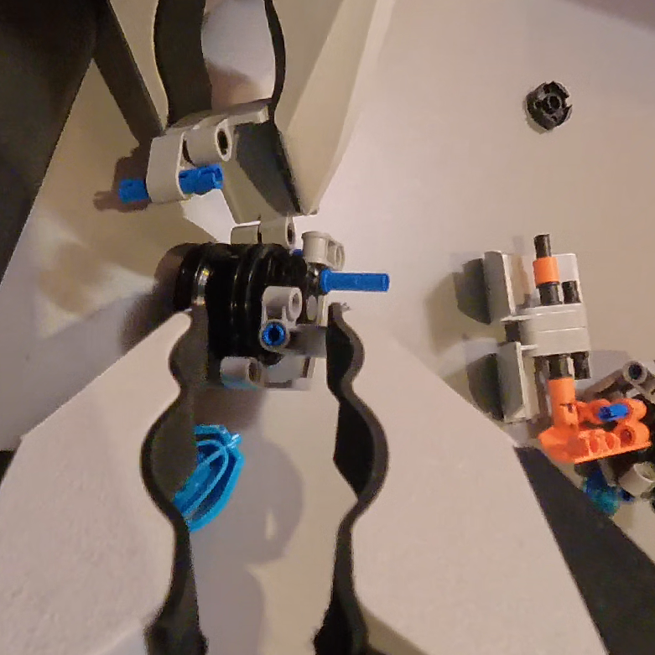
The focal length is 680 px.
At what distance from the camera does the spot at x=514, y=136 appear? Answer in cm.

25.0cm.

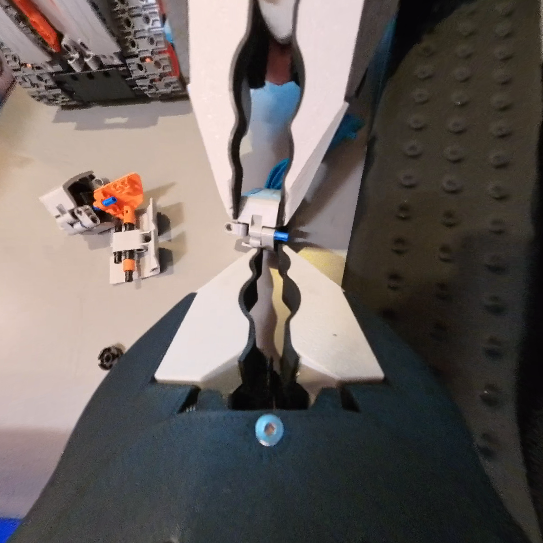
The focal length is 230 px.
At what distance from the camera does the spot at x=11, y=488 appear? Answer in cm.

15.3cm.

